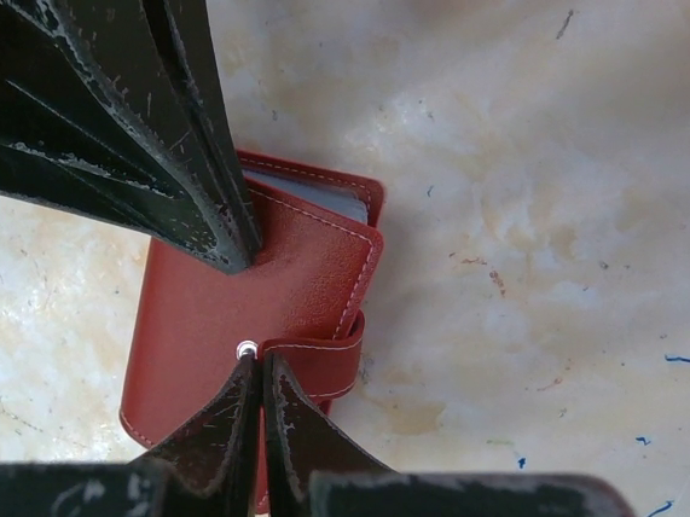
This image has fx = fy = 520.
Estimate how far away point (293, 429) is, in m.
0.091
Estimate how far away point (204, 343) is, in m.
0.169
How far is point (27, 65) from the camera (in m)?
0.104
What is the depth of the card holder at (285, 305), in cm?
16.7
